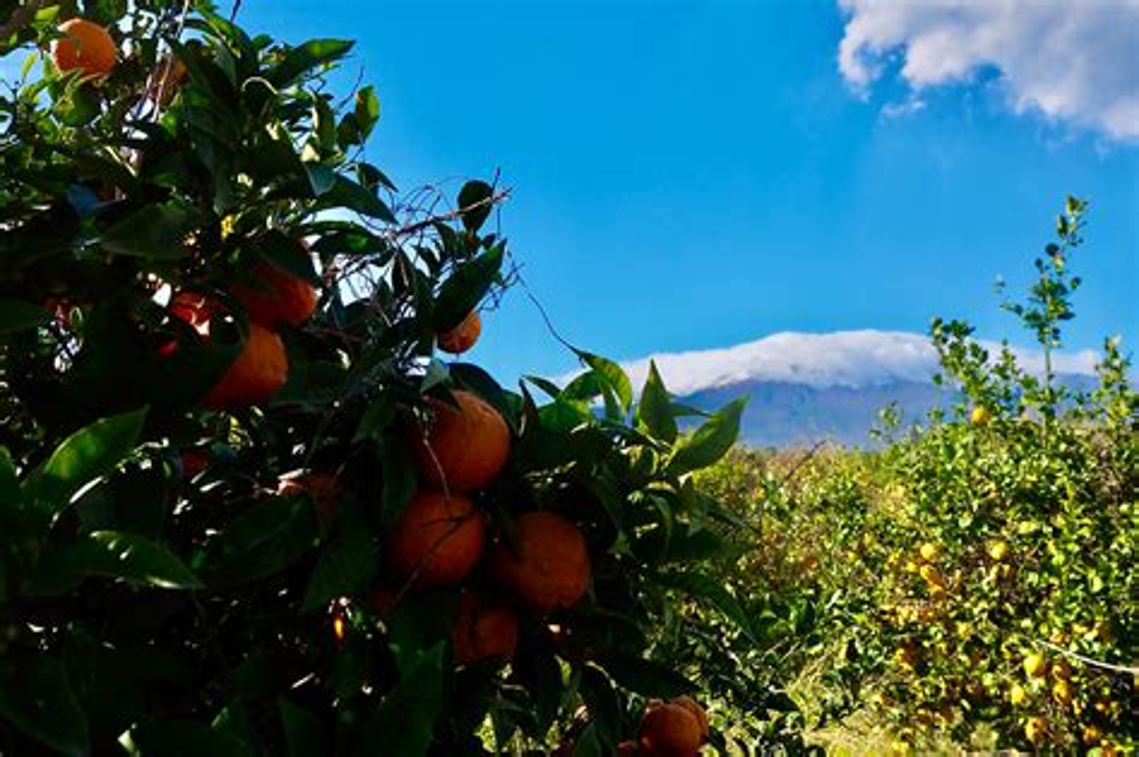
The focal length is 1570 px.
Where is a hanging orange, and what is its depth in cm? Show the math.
Pixel: (436, 539)
Edge pixels: (400, 573), (474, 505)
Size in the image = √((474 − 400)² + (573 − 505)²) = 100 px
Physical size ≈ 7.5 cm
Distance from the camera = focal length × physical size ÷ size in the image = 1570 × 7.5 ÷ 100 = 117.8 cm
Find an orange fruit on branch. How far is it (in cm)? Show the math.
Pixel: (544, 563)
Edge pixels: (522, 515), (563, 606)
Size in the image = √((563 − 522)² + (606 − 515)²) = 100 px
Physical size ≈ 7.7 cm
Distance from the camera = focal length × physical size ÷ size in the image = 1570 × 7.7 ÷ 100 = 120.9 cm
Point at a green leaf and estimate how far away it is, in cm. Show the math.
Pixel: (109, 563)
Edge pixels: (37, 565), (183, 563)
Size in the image = √((183 − 37)² + (565 − 563)²) = 146 px
Physical size ≈ 8.7 cm
Distance from the camera = focal length × physical size ÷ size in the image = 1570 × 8.7 ÷ 146 = 93.6 cm
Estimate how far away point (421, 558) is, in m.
1.166
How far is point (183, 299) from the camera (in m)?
1.253
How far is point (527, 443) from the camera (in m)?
1.254
